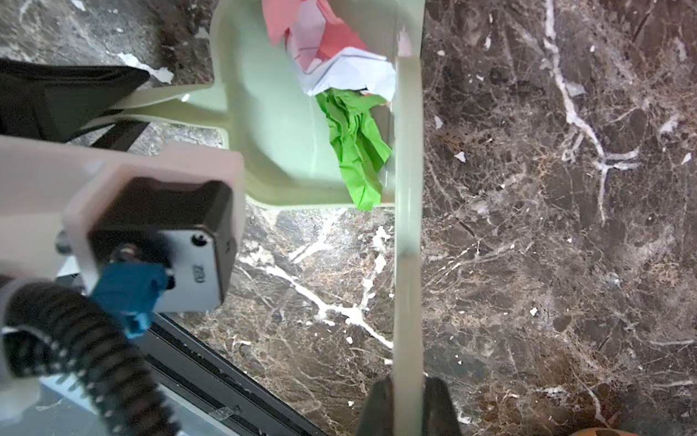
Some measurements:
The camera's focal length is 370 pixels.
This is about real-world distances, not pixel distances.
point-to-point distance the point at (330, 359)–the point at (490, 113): 235mm
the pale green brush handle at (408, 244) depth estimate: 103mm
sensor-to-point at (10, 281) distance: 109mm
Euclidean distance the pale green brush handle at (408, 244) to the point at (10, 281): 100mm
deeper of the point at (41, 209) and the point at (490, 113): the point at (490, 113)
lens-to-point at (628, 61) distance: 208mm
